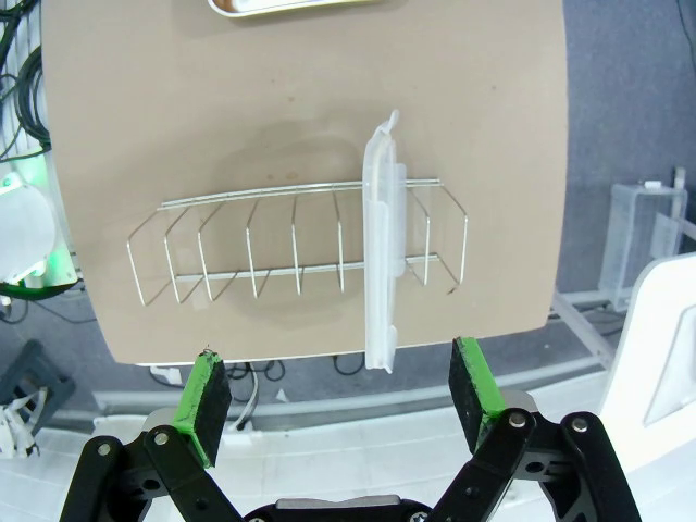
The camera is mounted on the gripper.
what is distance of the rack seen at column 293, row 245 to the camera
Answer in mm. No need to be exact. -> Maybe 415 mm.
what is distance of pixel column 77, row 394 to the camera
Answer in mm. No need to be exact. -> Maybe 1608 mm.
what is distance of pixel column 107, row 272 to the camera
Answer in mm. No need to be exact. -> Maybe 421 mm.
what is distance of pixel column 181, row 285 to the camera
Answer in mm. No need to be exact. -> Maybe 434 mm.
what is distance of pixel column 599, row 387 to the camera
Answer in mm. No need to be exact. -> Maybe 1643 mm.
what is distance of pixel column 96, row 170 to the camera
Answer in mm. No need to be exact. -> Maybe 373 mm.
